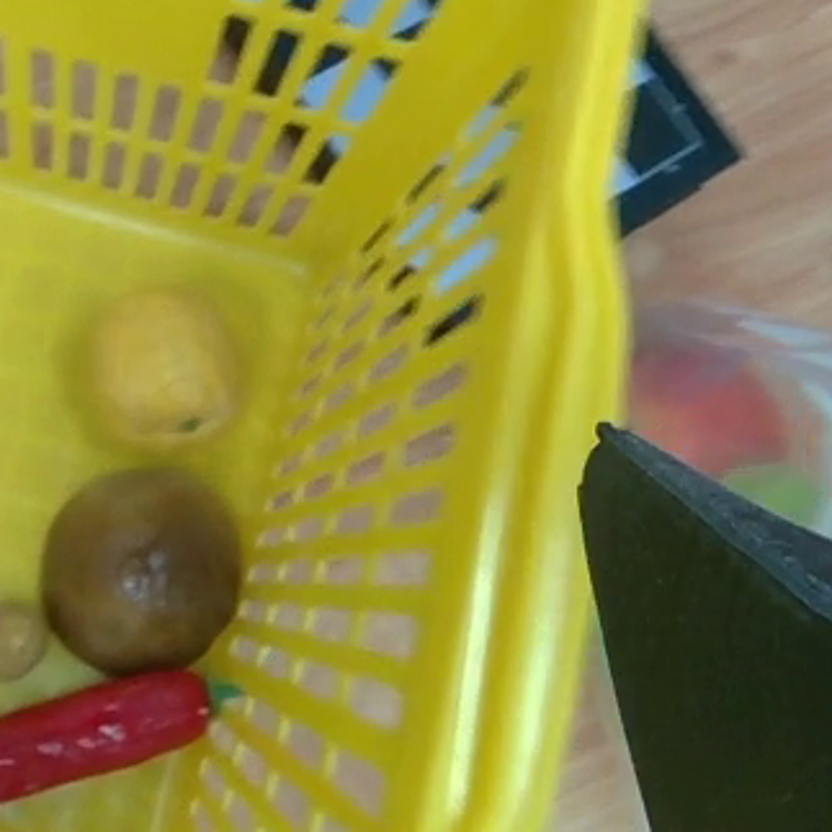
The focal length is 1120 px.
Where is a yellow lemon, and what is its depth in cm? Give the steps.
Position in the image: (160, 367)
Edge pixels: (163, 292), (163, 449)
Span in the image = 449 - 292 = 157 px
True span ~ 5.8 cm
Depth = focal length * true span / span in the image = 1120 * 5.8 / 157 = 41.4 cm
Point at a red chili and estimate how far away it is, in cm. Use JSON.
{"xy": [47, 743], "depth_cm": 39.2}
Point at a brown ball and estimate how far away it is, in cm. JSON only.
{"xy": [140, 567], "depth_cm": 40.7}
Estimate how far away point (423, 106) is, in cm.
34.1
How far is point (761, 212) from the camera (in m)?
0.52
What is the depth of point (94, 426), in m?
0.45
